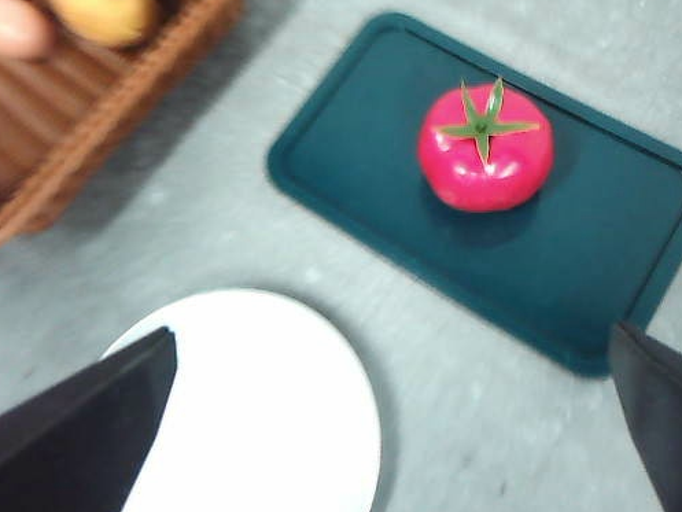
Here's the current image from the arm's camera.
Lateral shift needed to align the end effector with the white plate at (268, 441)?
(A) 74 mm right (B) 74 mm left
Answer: B
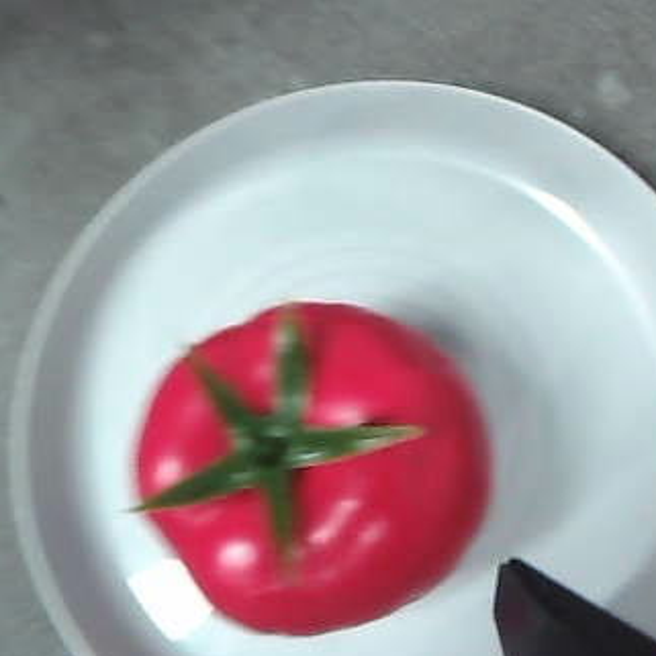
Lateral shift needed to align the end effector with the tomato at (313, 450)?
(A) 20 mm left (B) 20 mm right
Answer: B
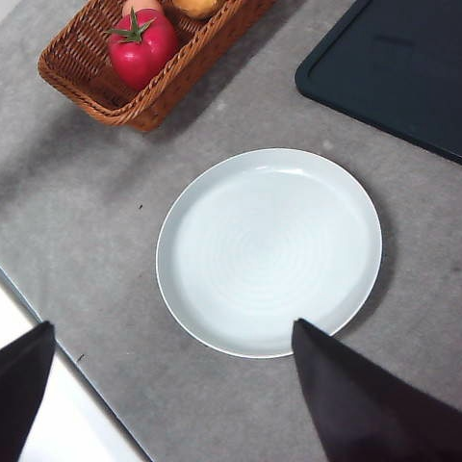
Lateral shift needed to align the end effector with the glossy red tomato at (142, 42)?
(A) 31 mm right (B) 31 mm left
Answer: B
